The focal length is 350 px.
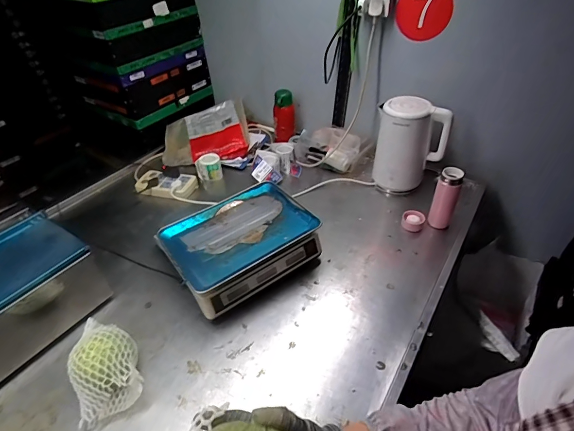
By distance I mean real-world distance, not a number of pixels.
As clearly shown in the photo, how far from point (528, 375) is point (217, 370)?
53.0 cm

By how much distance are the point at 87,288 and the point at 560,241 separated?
1319 millimetres

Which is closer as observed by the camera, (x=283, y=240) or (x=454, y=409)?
(x=454, y=409)

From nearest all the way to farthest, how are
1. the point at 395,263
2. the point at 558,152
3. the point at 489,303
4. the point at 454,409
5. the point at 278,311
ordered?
the point at 454,409 → the point at 278,311 → the point at 395,263 → the point at 558,152 → the point at 489,303

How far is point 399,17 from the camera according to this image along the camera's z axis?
1.02 meters

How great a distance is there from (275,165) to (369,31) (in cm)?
47.6

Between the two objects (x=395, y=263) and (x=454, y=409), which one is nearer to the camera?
(x=454, y=409)

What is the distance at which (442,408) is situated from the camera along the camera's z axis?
15.43 inches

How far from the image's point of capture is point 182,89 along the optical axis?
4.635 ft

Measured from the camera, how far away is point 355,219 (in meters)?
1.00

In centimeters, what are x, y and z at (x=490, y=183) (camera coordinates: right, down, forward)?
(62.7, -9.8, 108.6)

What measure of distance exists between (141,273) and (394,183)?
28.93 inches

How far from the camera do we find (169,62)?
1.33 meters

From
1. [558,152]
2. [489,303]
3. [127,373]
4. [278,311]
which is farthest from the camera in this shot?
[489,303]

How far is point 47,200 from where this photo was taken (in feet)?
5.13

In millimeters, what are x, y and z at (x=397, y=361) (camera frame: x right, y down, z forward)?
(212, 279, 676)

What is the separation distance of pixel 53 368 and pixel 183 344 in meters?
0.25

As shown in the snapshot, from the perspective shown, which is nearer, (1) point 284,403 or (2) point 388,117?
(1) point 284,403

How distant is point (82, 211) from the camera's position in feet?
3.58

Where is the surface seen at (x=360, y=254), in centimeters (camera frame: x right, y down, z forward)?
(18.5, 9.8, 88.8)

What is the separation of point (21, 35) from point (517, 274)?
2097mm

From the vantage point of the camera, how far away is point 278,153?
46.21 inches

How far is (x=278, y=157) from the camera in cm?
117.0
